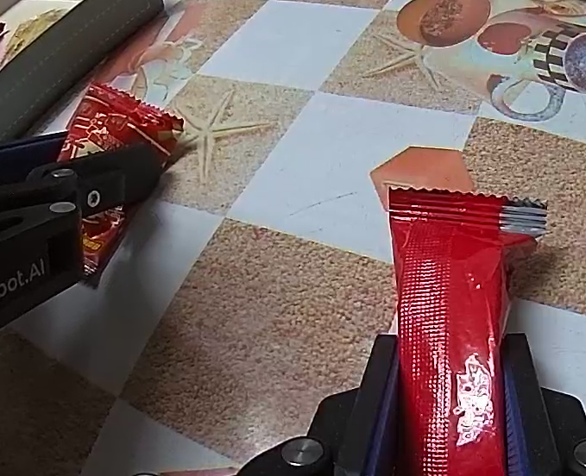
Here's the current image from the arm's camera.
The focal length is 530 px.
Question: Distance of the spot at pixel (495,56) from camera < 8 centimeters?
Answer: no

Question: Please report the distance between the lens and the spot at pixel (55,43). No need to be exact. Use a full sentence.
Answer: The camera's distance to the spot at pixel (55,43) comes out to 23 centimeters.

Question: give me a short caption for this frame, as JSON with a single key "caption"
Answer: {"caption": "Two black robot grippers with red snack packets over a checkered tablecloth with starfish prints"}

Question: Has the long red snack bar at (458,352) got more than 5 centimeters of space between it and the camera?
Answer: yes

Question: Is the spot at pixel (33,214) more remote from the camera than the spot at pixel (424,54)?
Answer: no

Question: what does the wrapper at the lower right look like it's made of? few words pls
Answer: shiny plastic or foil film

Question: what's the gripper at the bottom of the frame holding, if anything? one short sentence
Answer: It's holding a long, shiny red wrapped packet between its two jaws.

